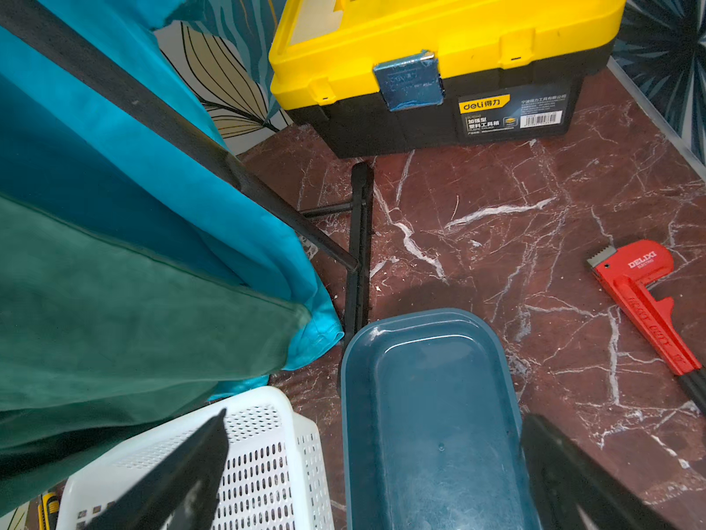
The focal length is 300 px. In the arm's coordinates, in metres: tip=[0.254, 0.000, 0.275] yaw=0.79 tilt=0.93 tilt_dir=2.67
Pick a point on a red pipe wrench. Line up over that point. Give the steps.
Red pipe wrench: at (639, 293)
Where the gripper would land: (464, 409)
Error right in the image ~ 0.172 m
Error up in the image ~ 0.096 m
Image right, in the arm's axes = (cos(yaw), sin(yaw)) = (cos(0.79), sin(0.79)) = (0.704, 0.710)
Image up, in the arm's axes = (-sin(yaw), cos(yaw)) = (-0.710, 0.704)
Move = error right * image right + error up * image up = 0.172 * (0.704, 0.710) + 0.096 * (-0.710, 0.704) = (0.053, 0.190) m
Target = tip + move = (0.254, 0.000) + (0.053, 0.190) = (0.307, 0.190) m
Length of the move = sqrt(0.053**2 + 0.190**2) = 0.197 m
Lined up before moving (within 0.02 m)? 0.197 >= 0.02, so no
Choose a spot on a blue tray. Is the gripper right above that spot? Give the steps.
Blue tray: at (428, 321)
Where the gripper would land: (464, 409)
Error right in the image ~ -0.023 m
Error up in the image ~ 0.080 m
Image right, in the arm's axes = (cos(yaw), sin(yaw)) = (cos(0.79), sin(0.79)) = (0.704, 0.710)
Image up, in the arm's axes = (-sin(yaw), cos(yaw)) = (-0.710, 0.704)
Move = error right * image right + error up * image up = -0.023 * (0.704, 0.710) + 0.080 * (-0.710, 0.704) = (-0.073, 0.040) m
Target = tip + move = (0.254, 0.000) + (-0.073, 0.040) = (0.181, 0.040) m
Length of the move = sqrt((-0.073)**2 + 0.040**2) = 0.083 m
Lined up (within 0.02 m)? 0.083 >= 0.02, so no
